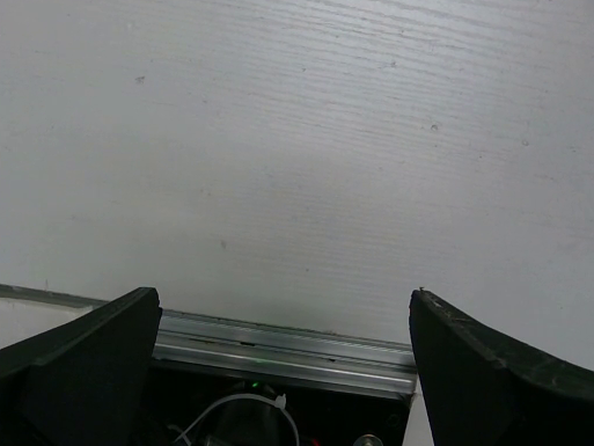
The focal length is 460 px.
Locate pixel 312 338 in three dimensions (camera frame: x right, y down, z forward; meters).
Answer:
(0.009, 0.072, 0.281)

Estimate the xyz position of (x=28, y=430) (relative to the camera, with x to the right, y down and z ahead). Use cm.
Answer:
(-4.7, 3.6, 7.7)

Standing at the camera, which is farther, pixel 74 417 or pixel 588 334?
pixel 588 334

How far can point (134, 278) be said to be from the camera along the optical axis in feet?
0.905

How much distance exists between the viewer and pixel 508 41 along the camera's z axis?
0.255 m

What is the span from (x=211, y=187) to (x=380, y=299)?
4.81 inches

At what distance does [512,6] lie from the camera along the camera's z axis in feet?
0.830

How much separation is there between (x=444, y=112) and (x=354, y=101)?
0.051 meters

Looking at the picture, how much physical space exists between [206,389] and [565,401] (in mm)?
253

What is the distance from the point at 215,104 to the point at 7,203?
5.44 inches

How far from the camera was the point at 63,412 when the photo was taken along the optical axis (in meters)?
0.088

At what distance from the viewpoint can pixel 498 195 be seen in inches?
10.53

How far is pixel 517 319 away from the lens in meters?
0.279

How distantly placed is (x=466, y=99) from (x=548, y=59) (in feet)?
0.163

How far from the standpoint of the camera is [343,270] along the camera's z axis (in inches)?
10.81

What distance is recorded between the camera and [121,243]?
0.273 metres

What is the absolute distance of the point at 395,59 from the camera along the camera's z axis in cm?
25.7

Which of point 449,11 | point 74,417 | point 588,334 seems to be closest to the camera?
point 74,417

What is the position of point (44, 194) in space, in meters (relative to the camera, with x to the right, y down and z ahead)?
(-0.149, -0.017, 0.269)

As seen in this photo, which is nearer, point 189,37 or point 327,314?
point 189,37

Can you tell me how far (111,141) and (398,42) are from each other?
17.2cm

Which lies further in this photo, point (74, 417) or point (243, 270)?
point (243, 270)

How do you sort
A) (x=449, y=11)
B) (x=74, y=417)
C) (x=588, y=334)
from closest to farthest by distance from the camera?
(x=74, y=417) < (x=449, y=11) < (x=588, y=334)
